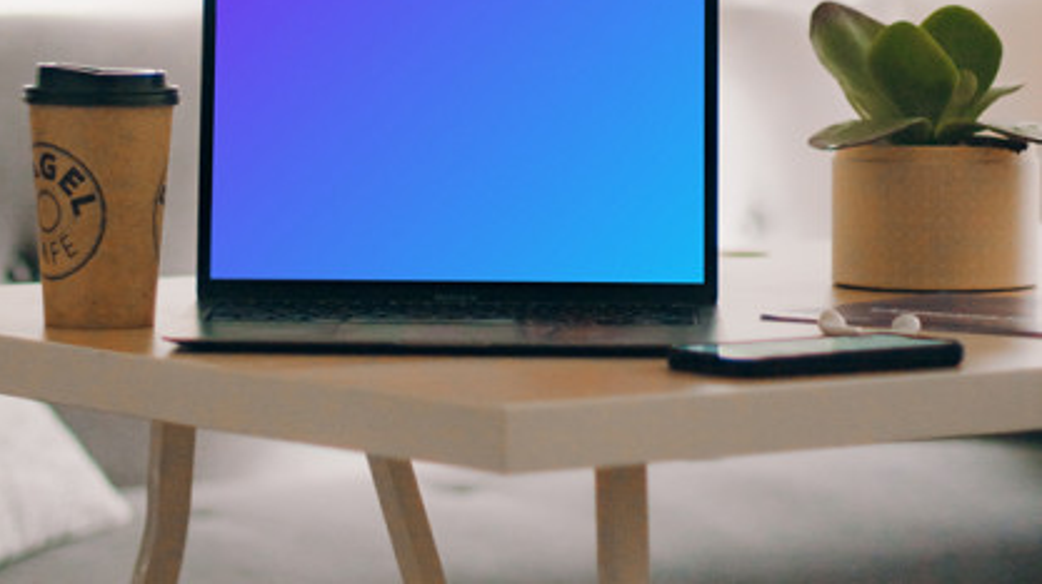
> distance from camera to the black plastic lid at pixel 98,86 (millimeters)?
around 1372 millimeters
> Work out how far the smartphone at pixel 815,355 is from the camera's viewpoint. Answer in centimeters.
around 120.5 centimeters
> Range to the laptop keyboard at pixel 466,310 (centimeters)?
around 149.3 centimeters
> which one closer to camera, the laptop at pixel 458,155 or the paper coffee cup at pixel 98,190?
the paper coffee cup
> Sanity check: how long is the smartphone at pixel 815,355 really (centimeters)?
around 14.2 centimeters
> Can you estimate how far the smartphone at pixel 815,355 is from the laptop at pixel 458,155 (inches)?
around 17.0 inches
